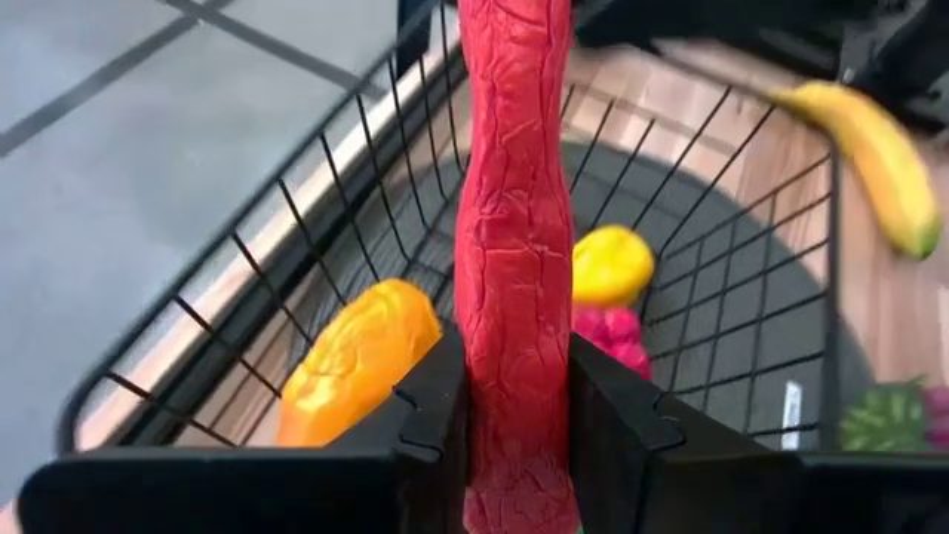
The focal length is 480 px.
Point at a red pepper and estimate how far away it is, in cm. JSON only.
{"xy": [515, 224], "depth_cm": 8.0}
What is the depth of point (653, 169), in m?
0.381
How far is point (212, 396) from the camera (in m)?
0.255
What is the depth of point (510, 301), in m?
0.081
